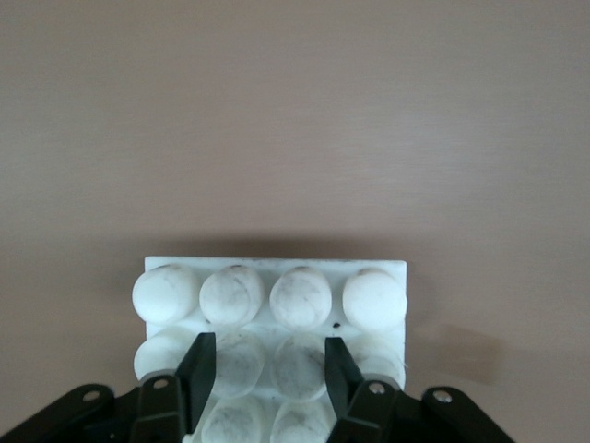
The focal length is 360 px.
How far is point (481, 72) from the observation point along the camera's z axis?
6.39 inches

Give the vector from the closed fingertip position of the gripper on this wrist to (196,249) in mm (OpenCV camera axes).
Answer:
(-40, -46, 15)

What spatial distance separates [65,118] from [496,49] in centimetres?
21.4

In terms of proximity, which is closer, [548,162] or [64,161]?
[548,162]

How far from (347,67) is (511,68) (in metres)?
0.074

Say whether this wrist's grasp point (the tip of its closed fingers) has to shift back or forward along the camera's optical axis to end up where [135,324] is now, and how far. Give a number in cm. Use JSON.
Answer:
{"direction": "forward", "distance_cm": 2.0}

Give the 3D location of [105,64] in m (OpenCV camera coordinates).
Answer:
(-0.098, -0.081, 0.181)

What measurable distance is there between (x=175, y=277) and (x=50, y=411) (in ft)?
0.204

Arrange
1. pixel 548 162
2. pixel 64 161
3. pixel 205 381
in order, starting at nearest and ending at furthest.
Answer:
1. pixel 205 381
2. pixel 548 162
3. pixel 64 161

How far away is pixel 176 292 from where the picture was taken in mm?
150

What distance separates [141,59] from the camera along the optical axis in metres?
0.179

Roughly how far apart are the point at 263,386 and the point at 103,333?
9.2cm

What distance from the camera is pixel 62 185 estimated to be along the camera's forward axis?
0.186m

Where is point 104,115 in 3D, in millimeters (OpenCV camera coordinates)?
(-99, -55, 182)

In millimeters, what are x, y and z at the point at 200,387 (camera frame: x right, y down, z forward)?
(-36, 61, 131)

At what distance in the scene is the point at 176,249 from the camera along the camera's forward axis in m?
0.180

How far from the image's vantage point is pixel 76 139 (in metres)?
0.184

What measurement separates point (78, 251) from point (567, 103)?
0.247 m

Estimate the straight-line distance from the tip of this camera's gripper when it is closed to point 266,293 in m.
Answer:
0.029

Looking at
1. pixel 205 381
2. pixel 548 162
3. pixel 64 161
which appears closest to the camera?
pixel 205 381

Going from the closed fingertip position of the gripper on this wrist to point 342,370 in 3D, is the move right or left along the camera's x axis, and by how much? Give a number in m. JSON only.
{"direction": "right", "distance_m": 0.026}

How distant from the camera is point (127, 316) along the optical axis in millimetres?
184

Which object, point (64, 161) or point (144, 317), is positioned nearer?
point (144, 317)

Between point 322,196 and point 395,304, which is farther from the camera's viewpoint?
point 322,196

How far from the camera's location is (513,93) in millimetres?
161

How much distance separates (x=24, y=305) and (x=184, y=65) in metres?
0.153

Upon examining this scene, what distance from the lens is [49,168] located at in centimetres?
18.6
